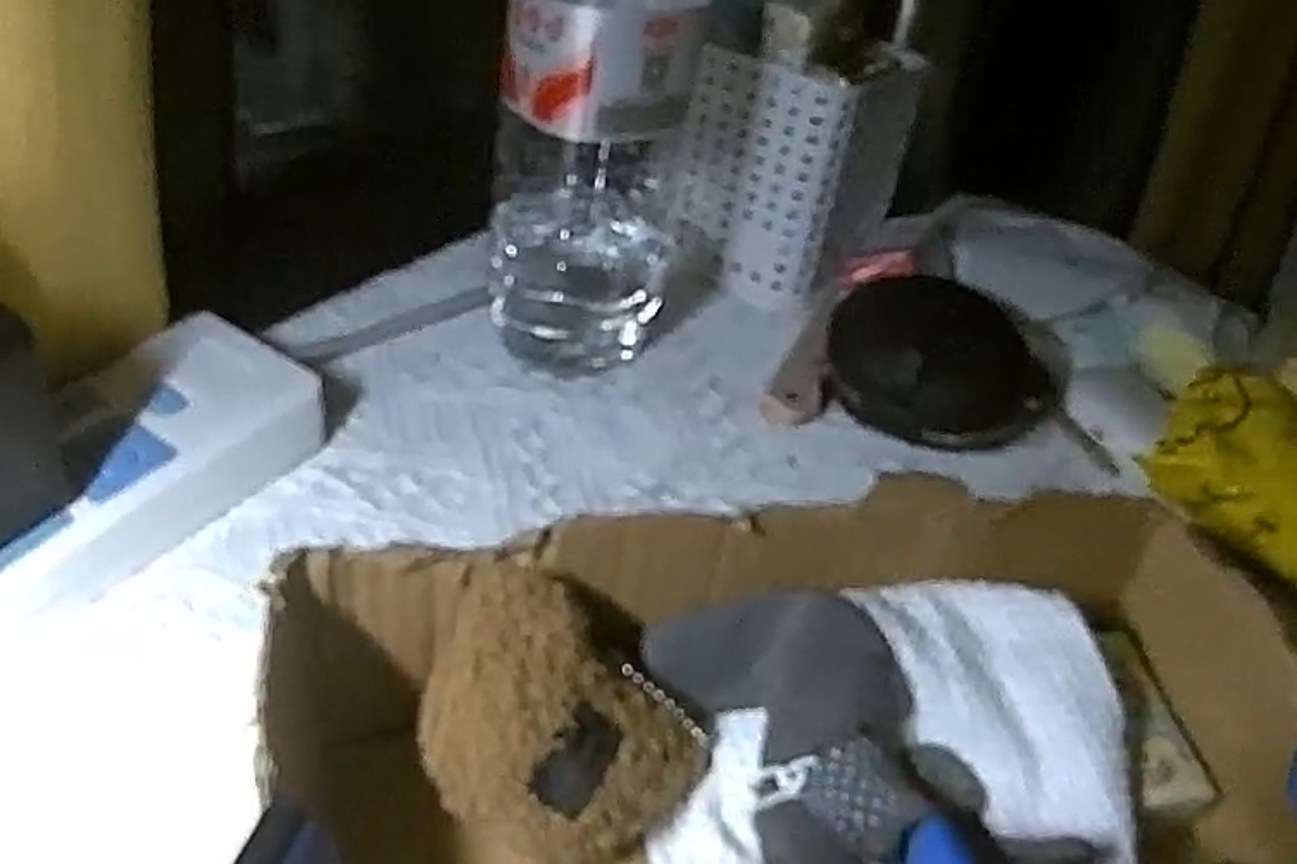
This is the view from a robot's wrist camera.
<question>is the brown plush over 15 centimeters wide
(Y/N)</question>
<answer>N</answer>
